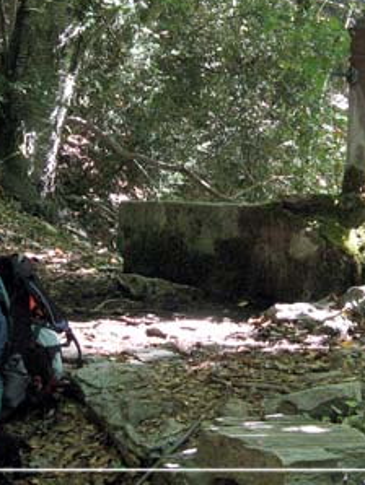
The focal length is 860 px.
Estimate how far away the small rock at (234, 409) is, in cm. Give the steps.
Opposite edges: (220, 408), (251, 411)
Real size: about 14.3 cm
Size in pixels = sqrt((251 - 220)^2 + (411 - 408)^2) = 31 px
Distance = focal length * real size / size in pixels = 860 * 14.3 / 31 = 396.7 cm
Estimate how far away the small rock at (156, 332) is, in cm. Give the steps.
Opposite edges: (145, 331), (167, 334)
Real size: about 13.8 cm
Size in pixels = sqrt((167 - 145)^2 + (334 - 331)^2) = 22 px
Distance = focal length * real size / size in pixels = 860 * 13.8 / 22 = 539.5 cm
